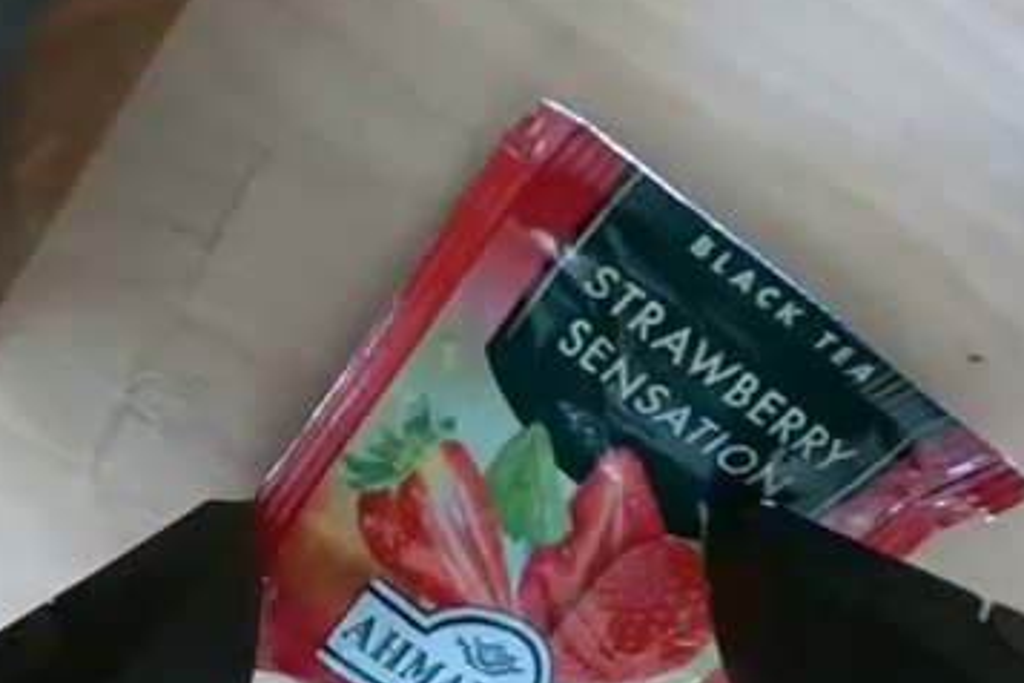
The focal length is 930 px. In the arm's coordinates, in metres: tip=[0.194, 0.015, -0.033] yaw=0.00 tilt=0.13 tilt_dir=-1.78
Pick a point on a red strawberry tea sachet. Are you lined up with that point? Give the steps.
Red strawberry tea sachet: pixel (623, 517)
Going straight down, the gripper lands at: (486, 519)
Gap right in the image: about 0.015 m
Gap up in the image: about 0.005 m
Image right, in the arm's axes = (cos(yaw), sin(yaw)) = (cos(0.00), sin(0.00)) = (1.000, 0.000)
Image up, in the arm's axes = (-sin(yaw), cos(yaw)) = (0.000, 1.000)
Move = gap right * image right + gap up * image up = 0.015 * (1.000, 0.000) + 0.005 * (0.000, 1.000) = (0.015, 0.005) m
Target = tip + move = (0.194, 0.015) + (0.015, 0.005) = (0.209, 0.020) m
Distance to move = sqrt(0.015^2 + 0.005^2) = 0.016 m
Lined up (within 0.02 m)? 0.016 < 0.02, so yes
